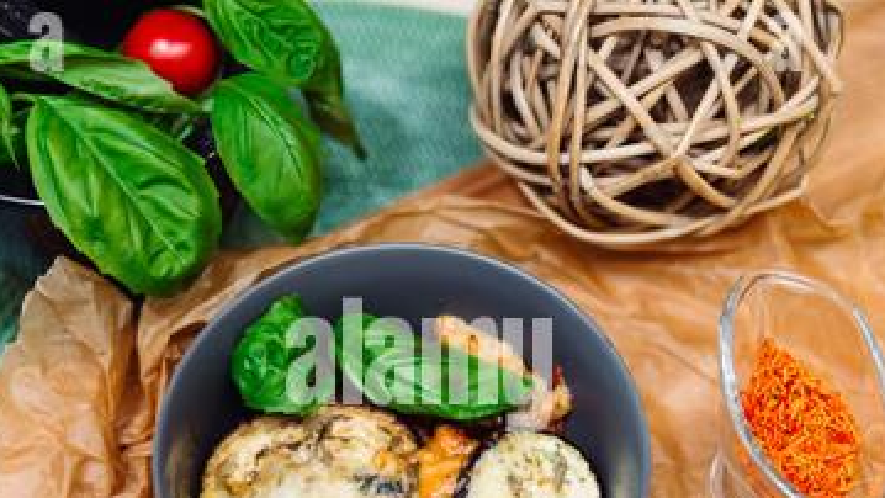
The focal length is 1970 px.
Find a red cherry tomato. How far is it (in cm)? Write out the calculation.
Location: (176, 48)
Edges: (136, 23), (215, 75)
Apparent size = sqrt((215 - 136)^2 + (75 - 23)^2) = 95 px
True size ≈ 3.2 cm
Depth = focal length * true size / apparent size = 1970 * 3.2 / 95 = 66.4 cm
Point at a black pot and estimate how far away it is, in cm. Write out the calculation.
Location: (407, 299)
Edges: (156, 437), (649, 462)
Apparent size = sqrt((649 - 156)^2 + (462 - 437)^2) = 494 px
True size ≈ 15.3 cm
Depth = focal length * true size / apparent size = 1970 * 15.3 / 494 = 61.0 cm
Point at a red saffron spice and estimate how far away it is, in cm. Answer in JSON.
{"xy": [802, 427], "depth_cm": 62.9}
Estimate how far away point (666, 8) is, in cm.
62.8
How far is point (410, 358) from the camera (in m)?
0.607
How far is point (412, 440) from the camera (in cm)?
61.2
